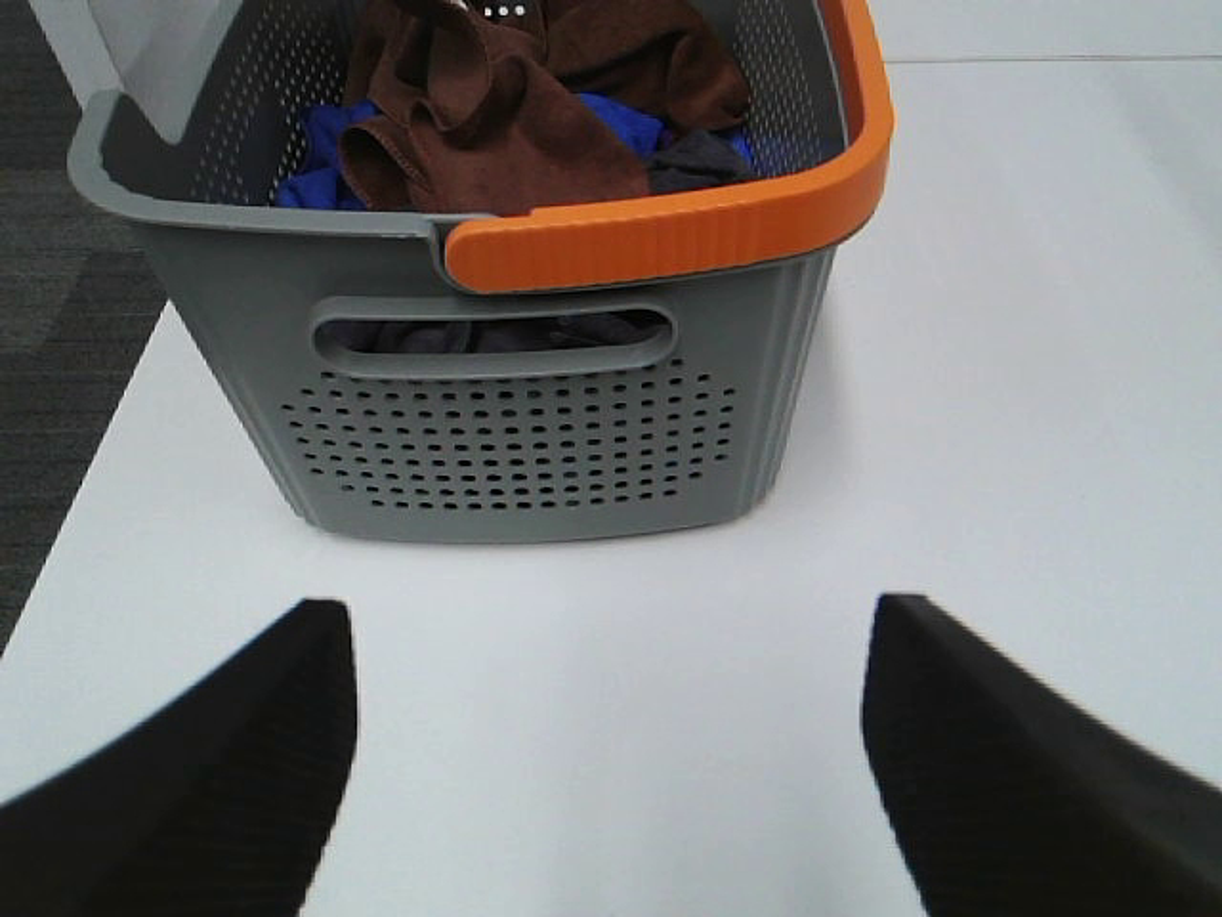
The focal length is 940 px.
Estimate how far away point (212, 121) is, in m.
0.397
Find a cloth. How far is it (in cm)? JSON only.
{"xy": [319, 190], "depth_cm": 45.7}
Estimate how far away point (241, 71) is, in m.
0.431
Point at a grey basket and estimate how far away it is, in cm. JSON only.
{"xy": [659, 434], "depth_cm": 36.1}
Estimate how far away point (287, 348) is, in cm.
32.0
